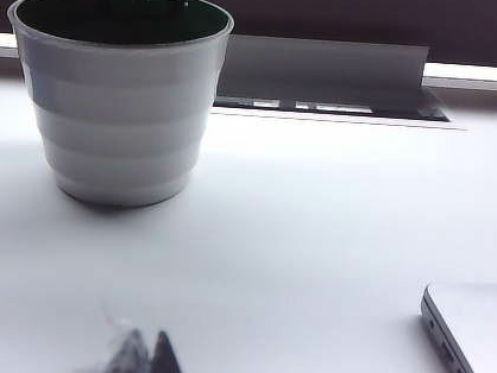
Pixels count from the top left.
The white pot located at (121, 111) sits on which side of the fingers, left or right?
left

find the forward offset of the white pot from the fingertips along the tool axis
24.9 cm

